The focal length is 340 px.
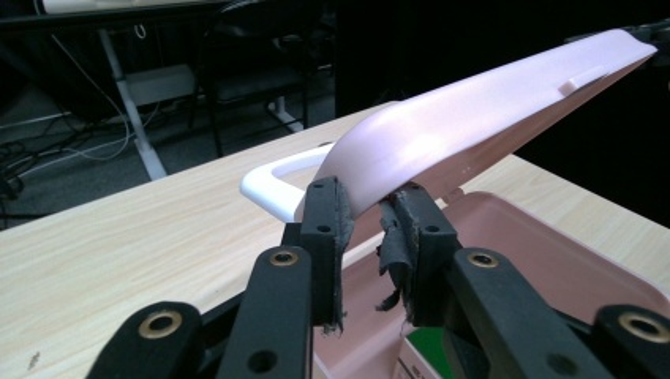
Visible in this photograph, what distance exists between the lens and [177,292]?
1.210 feet

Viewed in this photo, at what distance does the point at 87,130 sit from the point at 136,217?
1769mm

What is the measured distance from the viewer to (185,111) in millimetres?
2017

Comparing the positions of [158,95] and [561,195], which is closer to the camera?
[561,195]

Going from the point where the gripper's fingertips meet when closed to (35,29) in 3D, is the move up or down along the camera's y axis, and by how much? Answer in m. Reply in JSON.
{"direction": "up", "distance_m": 0.429}

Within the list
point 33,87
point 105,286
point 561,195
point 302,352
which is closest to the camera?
point 302,352

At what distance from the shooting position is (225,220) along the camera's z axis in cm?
45.9

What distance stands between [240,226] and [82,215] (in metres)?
0.22

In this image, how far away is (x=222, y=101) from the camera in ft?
4.23

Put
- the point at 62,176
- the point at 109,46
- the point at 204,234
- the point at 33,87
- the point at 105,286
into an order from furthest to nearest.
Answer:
the point at 33,87, the point at 62,176, the point at 109,46, the point at 204,234, the point at 105,286

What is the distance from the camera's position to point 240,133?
1.89 meters

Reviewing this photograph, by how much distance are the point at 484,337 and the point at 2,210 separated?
1861mm

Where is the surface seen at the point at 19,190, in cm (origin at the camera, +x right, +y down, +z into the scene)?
(-135.2, 0.2, 145.9)

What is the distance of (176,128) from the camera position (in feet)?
6.27

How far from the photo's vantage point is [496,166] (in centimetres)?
56.0

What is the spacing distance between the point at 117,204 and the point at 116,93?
1515 mm

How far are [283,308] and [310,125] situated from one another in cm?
200.6

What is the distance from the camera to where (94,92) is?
1698 millimetres

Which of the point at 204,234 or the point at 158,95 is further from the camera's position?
the point at 158,95

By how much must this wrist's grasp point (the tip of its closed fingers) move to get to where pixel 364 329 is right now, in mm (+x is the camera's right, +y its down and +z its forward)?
(17, 120, 200)

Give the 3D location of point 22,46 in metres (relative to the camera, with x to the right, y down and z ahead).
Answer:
(-1.362, -0.626, 1.489)

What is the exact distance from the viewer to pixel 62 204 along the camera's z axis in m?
1.41

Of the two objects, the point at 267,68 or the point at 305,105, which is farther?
the point at 305,105

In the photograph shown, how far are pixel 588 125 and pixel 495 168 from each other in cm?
51.2

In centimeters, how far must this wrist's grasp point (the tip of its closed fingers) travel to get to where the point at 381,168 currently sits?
2.3

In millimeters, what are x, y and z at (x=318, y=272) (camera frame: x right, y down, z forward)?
(-4, 19, 77)

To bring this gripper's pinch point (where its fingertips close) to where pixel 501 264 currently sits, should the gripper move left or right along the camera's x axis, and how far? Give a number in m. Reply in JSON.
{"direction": "right", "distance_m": 0.024}
